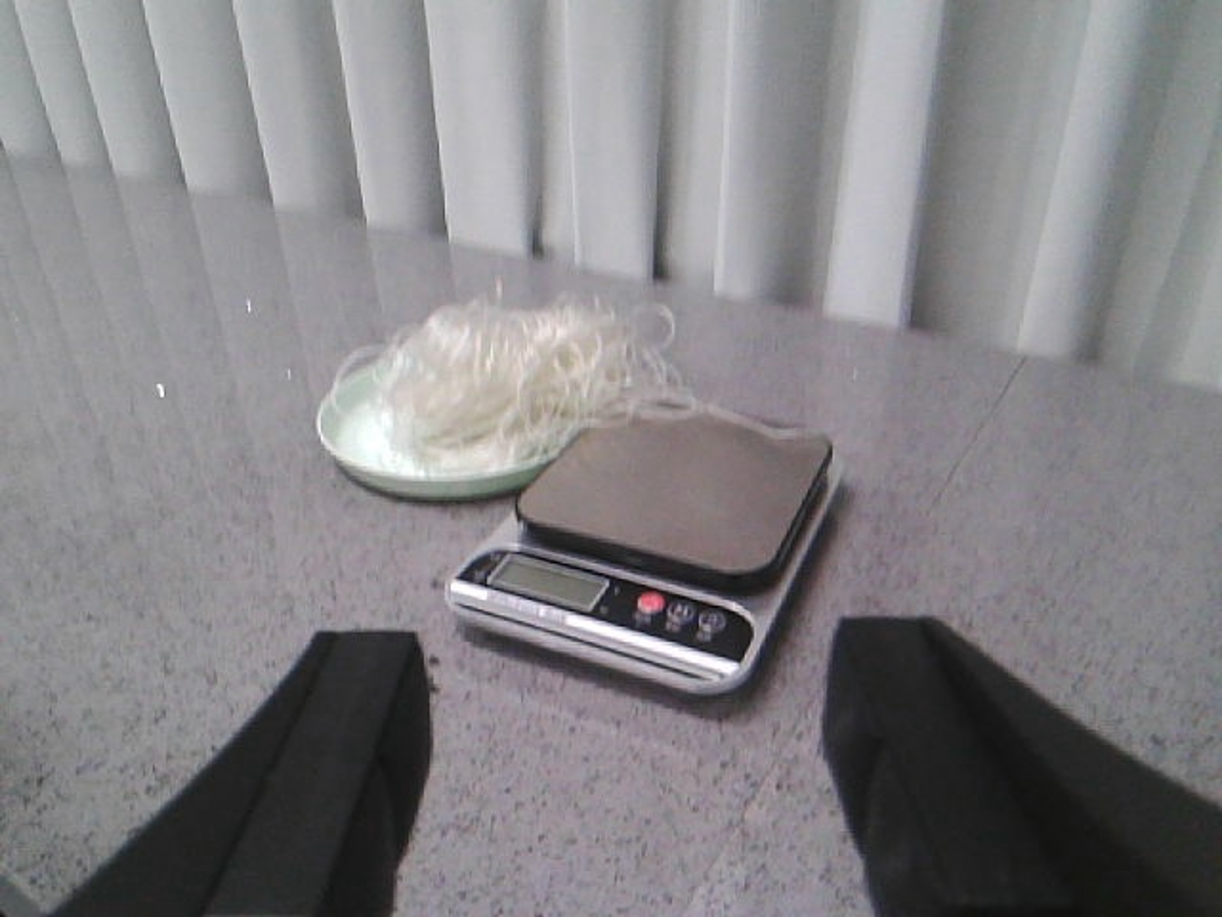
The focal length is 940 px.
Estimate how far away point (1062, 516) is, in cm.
51.6
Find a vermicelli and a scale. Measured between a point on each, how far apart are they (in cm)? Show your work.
Vermicelli: pixel (501, 373), depth ≈ 54.4 cm
Scale: pixel (650, 575), depth ≈ 44.0 cm
Gap across the image ≈ 13.0 cm
Depth gap = 54.4 - 44.0 = 10.4 cm
Distance = √(gap across the image² + depth gap²) = √(13.0² + 10.4²) = 16.6 cm
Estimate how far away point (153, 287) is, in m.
0.85
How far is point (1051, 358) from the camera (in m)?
0.69
